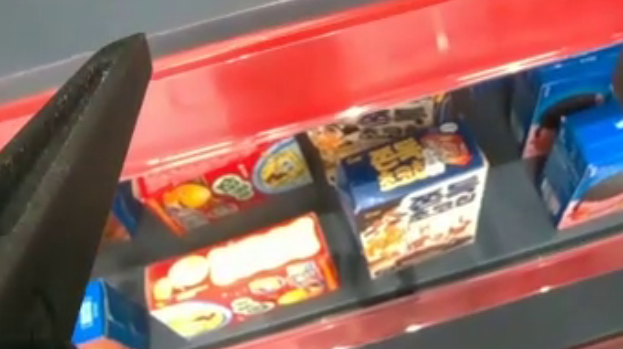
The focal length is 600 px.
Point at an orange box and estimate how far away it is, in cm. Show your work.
Position in the image: (267, 269)
Edges: (149, 308), (328, 251)
Span in the image = sqrt((328 - 149)**2 + (308 - 251)**2) = 188 px
Real span ~ 15.4 cm
Distance = focal length * real span / span in the image = 600 * 15.4 / 188 = 49.1 cm
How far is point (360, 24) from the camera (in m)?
0.200
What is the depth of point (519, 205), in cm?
56.5
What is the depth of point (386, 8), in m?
0.203
